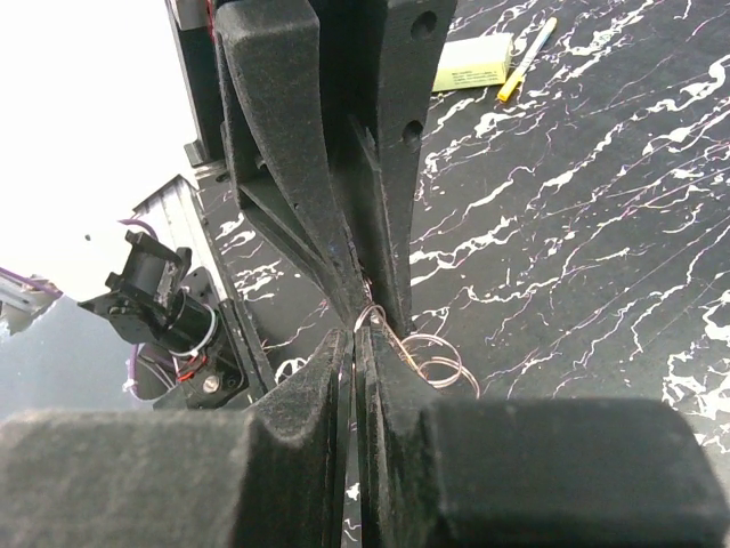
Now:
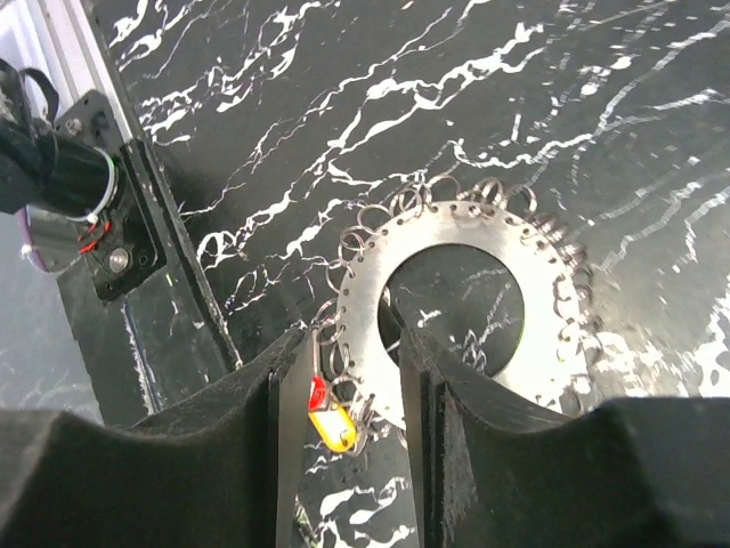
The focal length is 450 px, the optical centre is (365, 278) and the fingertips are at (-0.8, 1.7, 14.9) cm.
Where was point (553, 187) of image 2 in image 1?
[539, 312]
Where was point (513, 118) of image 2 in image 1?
[506, 270]
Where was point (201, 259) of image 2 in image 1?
[278, 380]
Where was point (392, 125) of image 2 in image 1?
[424, 279]
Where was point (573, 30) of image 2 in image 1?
[536, 218]
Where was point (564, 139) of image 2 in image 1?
[541, 282]
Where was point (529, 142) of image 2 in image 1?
[518, 284]
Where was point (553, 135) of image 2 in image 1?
[533, 279]
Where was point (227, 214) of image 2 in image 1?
[301, 346]
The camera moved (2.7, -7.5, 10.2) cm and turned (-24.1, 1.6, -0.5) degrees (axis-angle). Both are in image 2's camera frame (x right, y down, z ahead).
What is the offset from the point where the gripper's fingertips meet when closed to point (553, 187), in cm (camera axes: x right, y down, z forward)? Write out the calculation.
In image 1: (539, 312)
Lens distortion: small
Corrected for the turn = (539, 312) rotated by (24.1, -1.6, 0.5) degrees = (535, 118)
Disparity in y = 118 - 187 = -69 px
Pixels from centre = 118 - 278 = -160 px
Depth = (focal length · move down - pixels from centre · move ahead) / disparity = (450 · (-7.5) - (-160) · 10.2) / (-69) = (-3375 - (-1632)) / (-69) = -1743 / (-69) = 25.3 cm
Right of the camera = (x - centre x) · depth / focal length = (553 - 365) · 25.3 / 450 = 10.6 cm
Down from the camera = (y - centre y) · depth / focal length = (187 - 278) · 25.3 / 450 = -5.1 cm
Offset = (right, down, depth) - fingertips = (10.6, -5.1, 25.3) - (-0.8, 1.7, 14.9) = (11.4, -6.8, 10.4) cm
Would closing now pinch that exact spot? no
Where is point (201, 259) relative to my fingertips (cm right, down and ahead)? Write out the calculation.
In image 1: (278, 380)
Lens distortion: small
Corrected for the turn = (278, 380) rotated by (24.1, -1.6, 0.5) degrees = (265, 187)
Disparity in y = 187 - 259 = -72 px
Pixels from centre = 187 - 278 = -91 px
Depth = (focal length · move down - pixels from centre · move ahead) / disparity = (450 · (-7.5) - (-91) · 10.2) / (-72) = (-3375 - (-928.2)) / (-72) = -2446.8 / (-72) = 34.0 cm
Right of the camera = (x - centre x) · depth / focal length = (201 - 365) · 34.0 / 450 = -12.4 cm
Down from the camera = (y - centre y) · depth / focal length = (259 - 278) · 34.0 / 450 = -1.4 cm
Offset = (right, down, depth) - fingertips = (-12.4, -1.4, 34.0) - (-0.8, 1.7, 14.9) = (-11.6, -3.1, 19.1) cm
Would closing now pinch that exact spot? no
